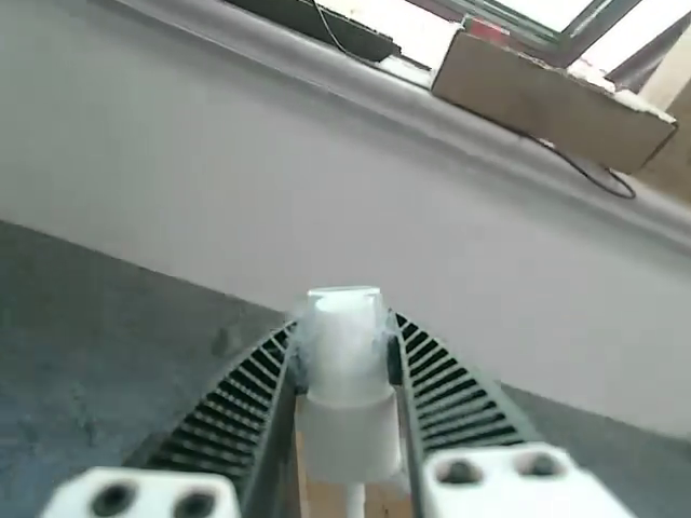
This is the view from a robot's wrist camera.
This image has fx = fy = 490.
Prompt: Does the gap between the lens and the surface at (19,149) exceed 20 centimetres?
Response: yes

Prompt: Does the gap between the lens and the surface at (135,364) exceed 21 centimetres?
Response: yes

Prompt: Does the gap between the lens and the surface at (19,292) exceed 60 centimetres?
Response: no

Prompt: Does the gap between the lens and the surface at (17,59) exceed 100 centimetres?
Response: no

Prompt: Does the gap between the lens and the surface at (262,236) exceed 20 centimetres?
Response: yes

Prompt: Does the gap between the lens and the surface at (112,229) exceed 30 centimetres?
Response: yes

